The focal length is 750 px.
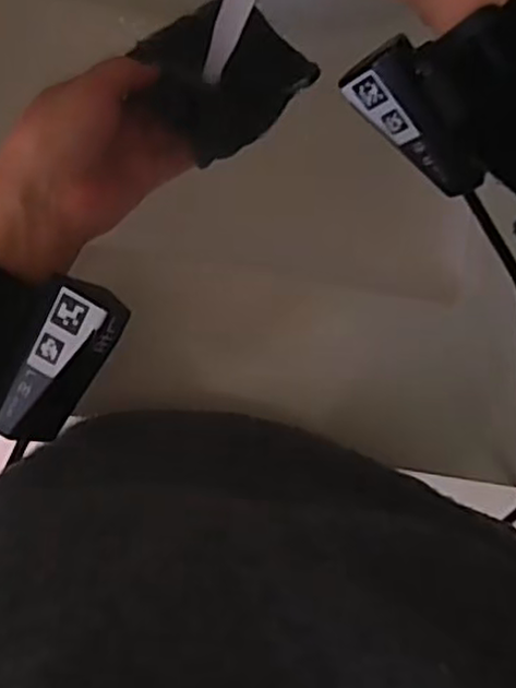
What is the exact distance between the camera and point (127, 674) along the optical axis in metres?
0.20

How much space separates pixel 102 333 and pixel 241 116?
14.2 centimetres

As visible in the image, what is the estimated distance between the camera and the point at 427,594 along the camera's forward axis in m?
0.23

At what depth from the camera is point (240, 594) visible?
0.22m

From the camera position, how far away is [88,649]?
7.69 inches

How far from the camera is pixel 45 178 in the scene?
0.30m

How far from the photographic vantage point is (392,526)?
26.9cm

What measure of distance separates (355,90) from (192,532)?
0.638ft

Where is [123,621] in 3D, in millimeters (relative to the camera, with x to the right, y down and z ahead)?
(-37, 71, 205)

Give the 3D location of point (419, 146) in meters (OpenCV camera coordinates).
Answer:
(0.066, -0.085, 0.323)

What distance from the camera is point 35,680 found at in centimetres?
18.3

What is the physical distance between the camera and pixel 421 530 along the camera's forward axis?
0.897 ft

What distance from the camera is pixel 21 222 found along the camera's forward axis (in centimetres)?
30.2

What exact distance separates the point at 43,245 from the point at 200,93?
0.11 m

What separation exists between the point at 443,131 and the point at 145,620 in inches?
8.60

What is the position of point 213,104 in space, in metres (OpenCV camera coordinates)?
(-0.023, -0.118, 0.356)
